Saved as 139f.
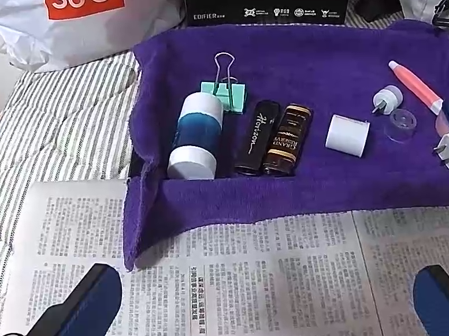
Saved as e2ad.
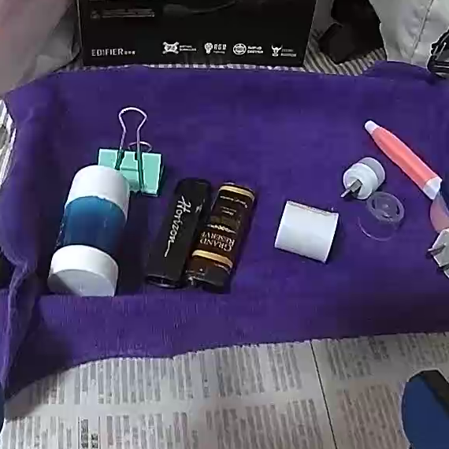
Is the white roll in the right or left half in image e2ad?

right

